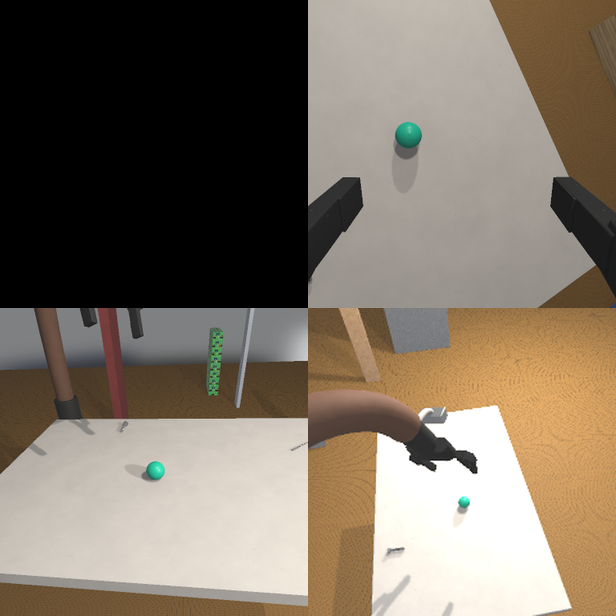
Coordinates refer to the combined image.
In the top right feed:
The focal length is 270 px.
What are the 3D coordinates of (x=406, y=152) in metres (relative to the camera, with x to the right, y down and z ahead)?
(-0.087, -0.002, 0.421)

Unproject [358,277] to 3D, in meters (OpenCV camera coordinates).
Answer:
(-0.154, 0.184, 0.396)

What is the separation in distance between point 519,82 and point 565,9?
1225 millimetres

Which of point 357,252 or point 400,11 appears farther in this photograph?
point 400,11

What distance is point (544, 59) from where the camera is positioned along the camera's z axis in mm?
1391

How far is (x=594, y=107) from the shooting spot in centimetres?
146.9

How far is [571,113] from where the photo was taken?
4.681ft

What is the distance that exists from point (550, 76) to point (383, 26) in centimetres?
115.4

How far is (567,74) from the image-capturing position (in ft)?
4.681

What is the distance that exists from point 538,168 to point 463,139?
14.8 cm

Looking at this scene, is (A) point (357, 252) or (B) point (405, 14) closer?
(A) point (357, 252)

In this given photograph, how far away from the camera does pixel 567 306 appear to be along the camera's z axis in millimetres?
1386

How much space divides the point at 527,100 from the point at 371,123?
0.892 ft

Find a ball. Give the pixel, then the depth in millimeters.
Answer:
(408,135), 384 millimeters

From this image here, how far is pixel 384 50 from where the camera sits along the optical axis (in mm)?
416

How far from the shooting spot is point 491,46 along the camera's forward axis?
468 mm

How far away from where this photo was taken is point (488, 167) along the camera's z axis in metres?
0.460
